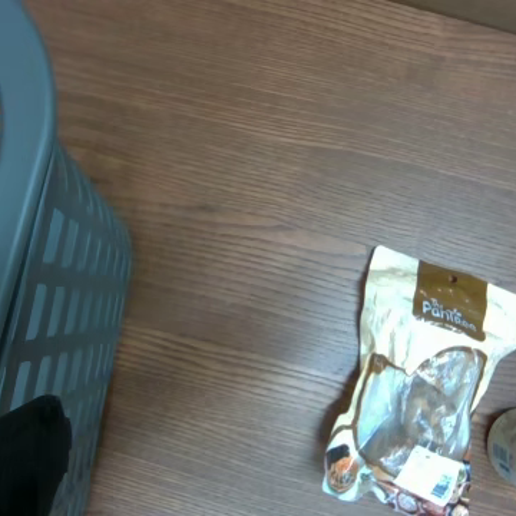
If we only count the gripper's forward direction, how far is the printed barcode at column 442, row 488 from the fingertips?
Options: 30.1 cm | 47.0 cm | 19.3 cm | 73.2 cm
19.3 cm
Lateral offset direction of the printed barcode at column 442, row 488 relative to the TCP: left or right?
Options: left | right
right
camera view, up or down, to get the fingers pointed at the printed barcode at column 442, row 488
Options: up | down
down
